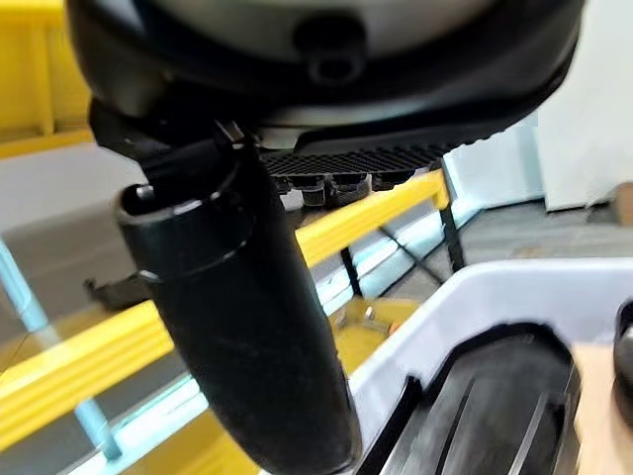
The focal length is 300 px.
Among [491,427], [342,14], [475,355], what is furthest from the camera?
[475,355]

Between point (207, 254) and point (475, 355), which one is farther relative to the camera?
point (475, 355)

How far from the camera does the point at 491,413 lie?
0.886 ft

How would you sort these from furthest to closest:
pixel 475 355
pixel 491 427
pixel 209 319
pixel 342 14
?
1. pixel 475 355
2. pixel 491 427
3. pixel 209 319
4. pixel 342 14

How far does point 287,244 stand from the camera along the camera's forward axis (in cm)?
7.8

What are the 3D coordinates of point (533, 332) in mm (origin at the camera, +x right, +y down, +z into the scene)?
(239, 94, 330)

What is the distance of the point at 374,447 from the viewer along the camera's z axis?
28.1 cm

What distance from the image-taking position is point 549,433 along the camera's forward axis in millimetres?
235

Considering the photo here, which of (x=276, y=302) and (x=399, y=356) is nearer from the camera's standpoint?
(x=276, y=302)

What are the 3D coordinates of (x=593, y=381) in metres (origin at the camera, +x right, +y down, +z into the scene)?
(0.251, 0.122, 0.268)

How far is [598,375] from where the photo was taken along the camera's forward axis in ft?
0.888

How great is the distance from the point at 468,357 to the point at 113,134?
38.0 centimetres

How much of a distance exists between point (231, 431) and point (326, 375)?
3.5 cm

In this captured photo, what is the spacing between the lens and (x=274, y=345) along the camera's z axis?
0.079 m

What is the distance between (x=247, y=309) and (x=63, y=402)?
0.377 m

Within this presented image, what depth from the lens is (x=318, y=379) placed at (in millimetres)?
88

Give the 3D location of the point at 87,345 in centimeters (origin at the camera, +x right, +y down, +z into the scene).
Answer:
(-26.2, 11.3, 33.9)

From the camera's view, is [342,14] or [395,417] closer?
[342,14]

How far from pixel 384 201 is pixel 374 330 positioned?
41.5 cm

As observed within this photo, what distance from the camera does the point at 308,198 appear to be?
0.155 meters

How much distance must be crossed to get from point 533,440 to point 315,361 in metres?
0.258

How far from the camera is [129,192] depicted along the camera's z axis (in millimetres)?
70
